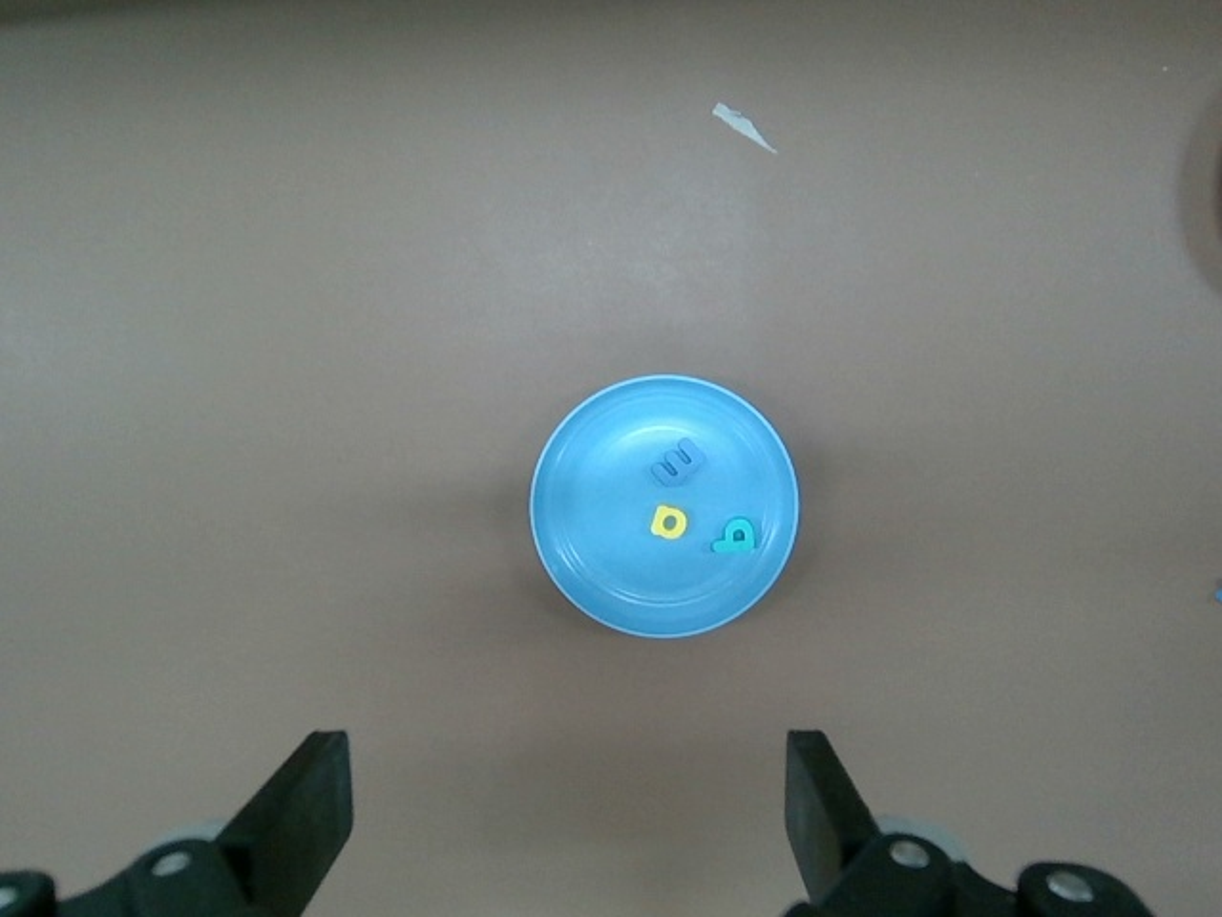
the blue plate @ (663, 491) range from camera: 56 cm
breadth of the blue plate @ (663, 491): 20 cm
